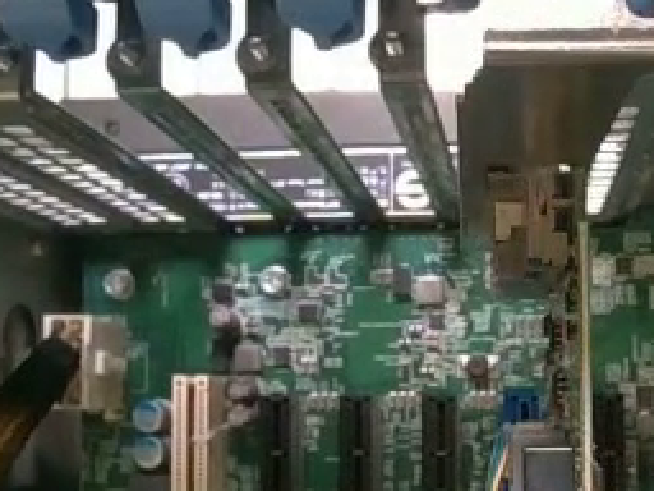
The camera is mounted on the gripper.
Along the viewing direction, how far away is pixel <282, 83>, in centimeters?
Roughly 15.8 cm from the viewpoint.

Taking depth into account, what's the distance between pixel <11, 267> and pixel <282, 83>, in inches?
About 4.9 in apart.

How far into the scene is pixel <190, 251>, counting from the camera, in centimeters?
I'd estimate 27.2 cm.

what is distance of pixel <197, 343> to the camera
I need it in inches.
10.5 in or so.

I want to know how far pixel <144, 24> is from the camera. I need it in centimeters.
Pixel <144, 24> sits about 15.1 cm away.

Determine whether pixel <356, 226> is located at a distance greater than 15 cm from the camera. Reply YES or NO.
YES

